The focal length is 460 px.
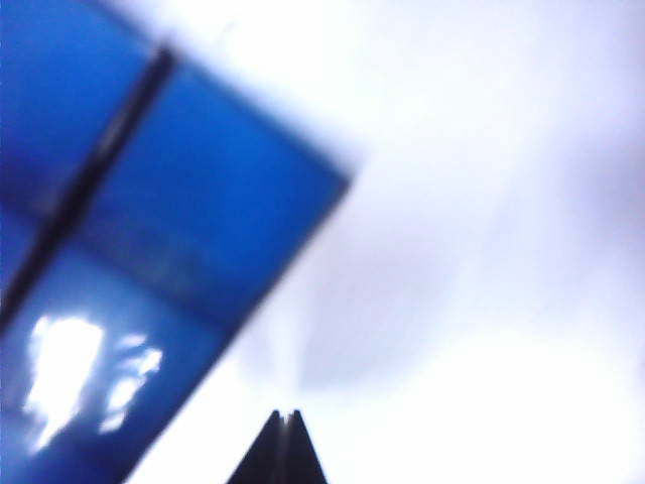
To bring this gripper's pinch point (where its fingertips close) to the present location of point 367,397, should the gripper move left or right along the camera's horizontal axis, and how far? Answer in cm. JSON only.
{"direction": "right", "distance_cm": 1.9}

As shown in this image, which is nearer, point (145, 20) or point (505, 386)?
point (145, 20)

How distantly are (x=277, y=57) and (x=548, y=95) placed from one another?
5.7 centimetres

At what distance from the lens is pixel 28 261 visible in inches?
4.22

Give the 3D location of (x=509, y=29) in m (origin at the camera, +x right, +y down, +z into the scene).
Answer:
(0.036, -0.042, 0.093)

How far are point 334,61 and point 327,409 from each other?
8.2 cm

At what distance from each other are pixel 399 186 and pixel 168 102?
2.06 inches

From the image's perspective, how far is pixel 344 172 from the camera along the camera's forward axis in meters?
0.100

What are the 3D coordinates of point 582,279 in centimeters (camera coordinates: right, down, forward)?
(6.0, 0.9, 10.8)

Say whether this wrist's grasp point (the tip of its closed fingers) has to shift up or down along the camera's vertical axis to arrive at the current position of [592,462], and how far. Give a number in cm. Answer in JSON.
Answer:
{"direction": "down", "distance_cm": 2.2}

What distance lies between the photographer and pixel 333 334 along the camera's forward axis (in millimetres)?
110

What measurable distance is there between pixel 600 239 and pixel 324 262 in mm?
64

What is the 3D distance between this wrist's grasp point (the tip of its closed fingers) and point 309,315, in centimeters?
2.4

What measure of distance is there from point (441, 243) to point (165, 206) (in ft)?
0.207

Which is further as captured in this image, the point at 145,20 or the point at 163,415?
the point at 163,415

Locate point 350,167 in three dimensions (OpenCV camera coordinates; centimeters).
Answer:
(0.5, -1.6, 10.0)

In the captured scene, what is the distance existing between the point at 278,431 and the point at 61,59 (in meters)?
0.087

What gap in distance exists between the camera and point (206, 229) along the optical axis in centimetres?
10.4

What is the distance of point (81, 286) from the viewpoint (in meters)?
0.109

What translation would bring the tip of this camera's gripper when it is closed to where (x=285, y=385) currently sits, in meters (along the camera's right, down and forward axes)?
(-0.002, -0.001, 0.018)

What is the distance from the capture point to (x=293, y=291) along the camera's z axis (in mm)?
107

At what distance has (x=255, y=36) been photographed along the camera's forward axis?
3.66 inches

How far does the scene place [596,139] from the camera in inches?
3.92

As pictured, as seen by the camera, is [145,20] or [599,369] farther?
[599,369]

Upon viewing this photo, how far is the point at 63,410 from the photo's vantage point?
118 mm
